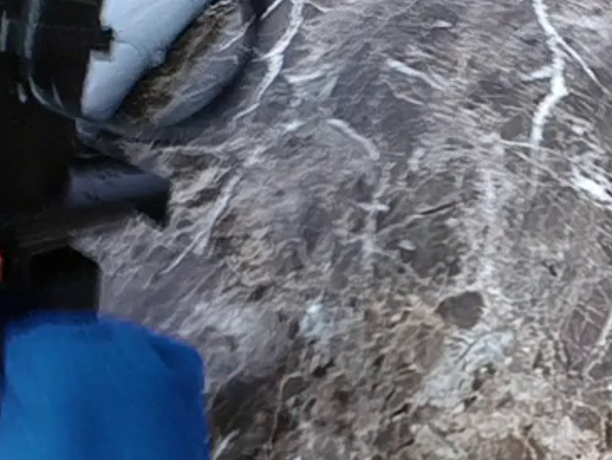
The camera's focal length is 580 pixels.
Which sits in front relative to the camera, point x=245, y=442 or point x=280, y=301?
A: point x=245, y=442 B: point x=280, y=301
A
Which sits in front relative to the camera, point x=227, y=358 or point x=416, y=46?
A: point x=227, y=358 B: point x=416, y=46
A
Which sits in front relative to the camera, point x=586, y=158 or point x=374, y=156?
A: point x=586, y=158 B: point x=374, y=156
A
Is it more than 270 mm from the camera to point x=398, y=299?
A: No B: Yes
A
